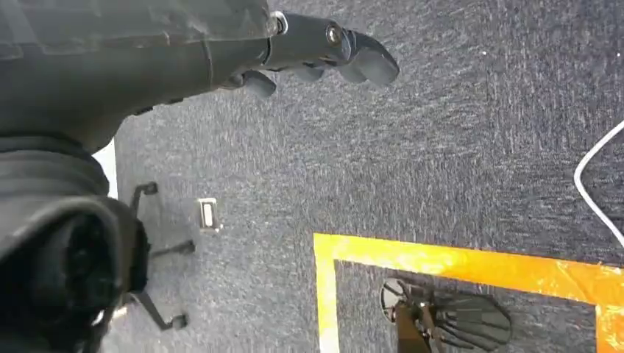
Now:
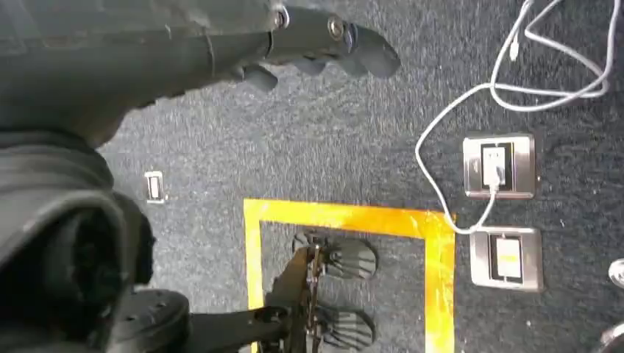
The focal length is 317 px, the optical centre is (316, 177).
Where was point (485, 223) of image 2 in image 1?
out of view
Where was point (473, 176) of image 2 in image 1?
out of view
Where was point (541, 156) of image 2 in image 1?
out of view
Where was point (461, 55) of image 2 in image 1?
out of view
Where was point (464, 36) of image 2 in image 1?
out of view
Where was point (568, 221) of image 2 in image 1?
out of view
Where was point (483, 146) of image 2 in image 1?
out of view
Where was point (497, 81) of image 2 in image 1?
out of view
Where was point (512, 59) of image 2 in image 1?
out of view
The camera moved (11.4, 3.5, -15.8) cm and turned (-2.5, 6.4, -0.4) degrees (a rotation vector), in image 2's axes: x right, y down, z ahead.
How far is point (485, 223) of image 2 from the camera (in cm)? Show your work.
Match in image 1: out of view, so can't triangulate
Depth by eye ≈ 58.5 cm
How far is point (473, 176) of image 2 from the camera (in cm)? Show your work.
Match in image 1: out of view, so can't triangulate
Depth by eye ≈ 59.0 cm
